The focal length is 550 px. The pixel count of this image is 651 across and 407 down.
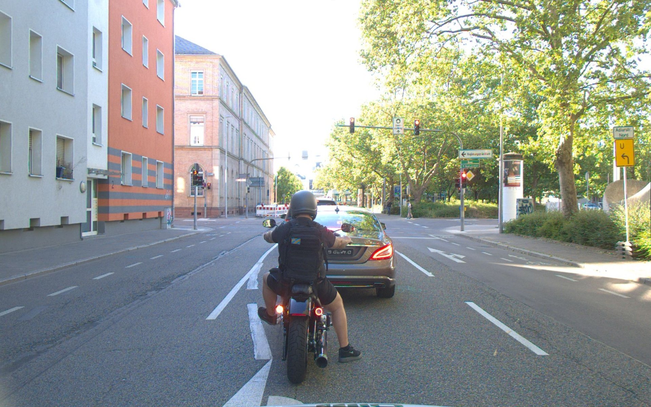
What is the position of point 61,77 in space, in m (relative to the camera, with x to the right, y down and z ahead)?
(-9.12, -3.95, 18.51)

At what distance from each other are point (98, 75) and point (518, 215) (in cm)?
1996

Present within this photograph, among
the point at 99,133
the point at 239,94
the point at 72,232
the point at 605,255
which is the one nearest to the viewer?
the point at 605,255

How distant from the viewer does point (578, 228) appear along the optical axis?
739 inches

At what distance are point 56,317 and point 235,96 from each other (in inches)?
2064

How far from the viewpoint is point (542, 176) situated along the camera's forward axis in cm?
5710

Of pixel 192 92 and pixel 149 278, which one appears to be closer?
pixel 149 278

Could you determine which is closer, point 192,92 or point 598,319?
point 598,319

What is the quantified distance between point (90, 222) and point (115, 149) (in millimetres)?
3045

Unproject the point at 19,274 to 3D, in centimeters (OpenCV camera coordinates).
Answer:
(-658, 149, 1159)

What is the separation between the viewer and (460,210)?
171ft

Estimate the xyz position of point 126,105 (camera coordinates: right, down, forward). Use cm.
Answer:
(-910, -403, 2443)

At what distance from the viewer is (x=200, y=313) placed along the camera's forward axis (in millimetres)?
7675

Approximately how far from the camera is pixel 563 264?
573 inches

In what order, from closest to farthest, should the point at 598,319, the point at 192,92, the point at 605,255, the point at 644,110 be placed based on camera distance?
the point at 598,319
the point at 605,255
the point at 644,110
the point at 192,92

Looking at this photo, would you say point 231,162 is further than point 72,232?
Yes

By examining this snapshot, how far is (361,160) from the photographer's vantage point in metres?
70.5

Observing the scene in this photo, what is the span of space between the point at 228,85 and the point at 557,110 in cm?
3695

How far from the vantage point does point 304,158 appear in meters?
51.9

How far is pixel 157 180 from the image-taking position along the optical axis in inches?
1149

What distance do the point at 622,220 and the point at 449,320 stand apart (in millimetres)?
11133

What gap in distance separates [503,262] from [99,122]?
15788 mm

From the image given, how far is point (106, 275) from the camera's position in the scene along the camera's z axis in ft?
38.7
